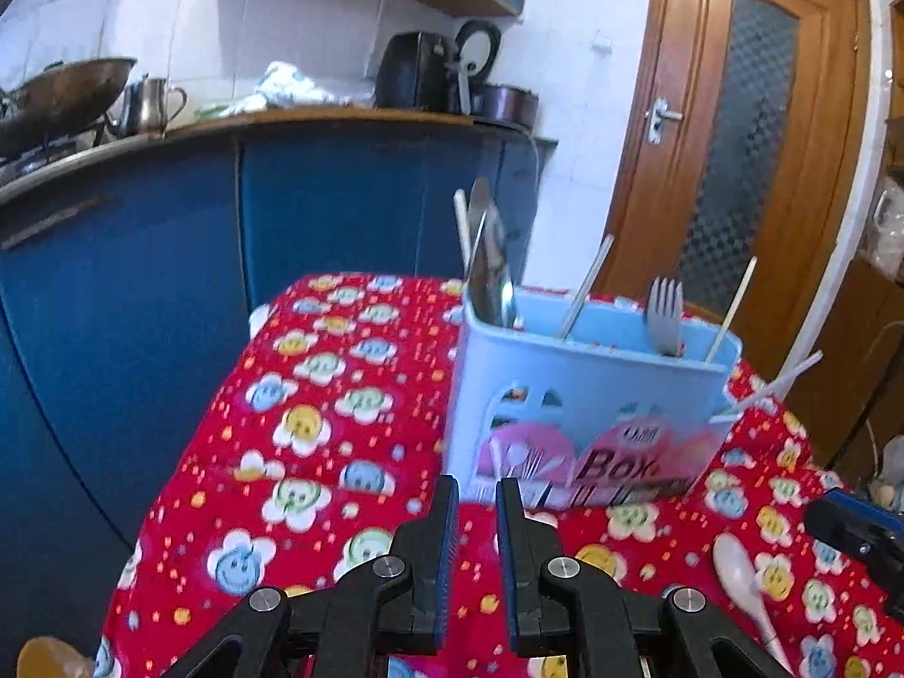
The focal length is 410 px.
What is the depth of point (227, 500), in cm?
19.5
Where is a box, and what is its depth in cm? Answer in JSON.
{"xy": [593, 418], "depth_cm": 20.1}
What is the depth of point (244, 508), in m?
0.196
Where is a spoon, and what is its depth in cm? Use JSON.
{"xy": [735, 569], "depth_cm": 19.6}
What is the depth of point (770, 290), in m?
1.190
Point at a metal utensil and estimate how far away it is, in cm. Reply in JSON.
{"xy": [661, 315], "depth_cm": 23.0}
